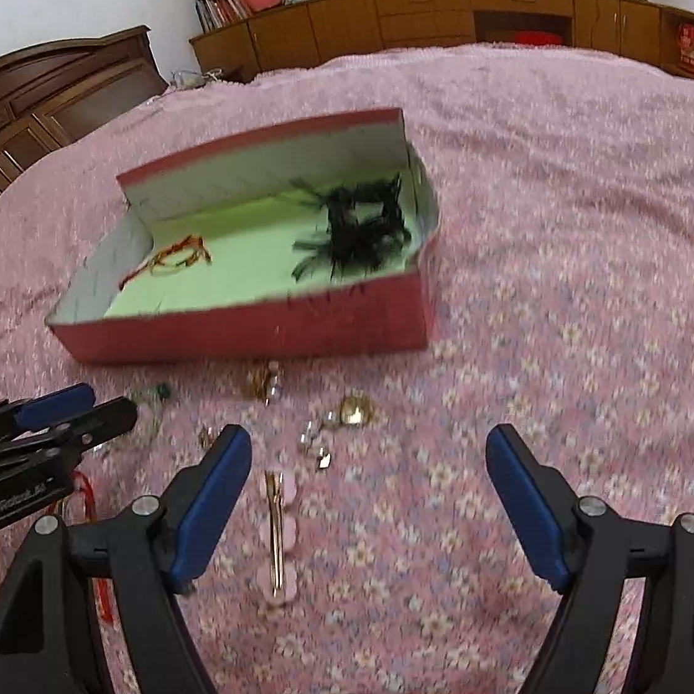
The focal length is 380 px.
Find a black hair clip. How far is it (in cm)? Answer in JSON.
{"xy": [364, 244], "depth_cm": 24.5}
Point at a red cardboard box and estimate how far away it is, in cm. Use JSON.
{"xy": [229, 191], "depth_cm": 30.2}
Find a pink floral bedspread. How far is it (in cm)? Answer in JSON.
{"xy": [653, 244], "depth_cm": 21.0}
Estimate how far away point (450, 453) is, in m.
0.161
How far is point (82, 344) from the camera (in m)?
0.216
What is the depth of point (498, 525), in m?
0.136
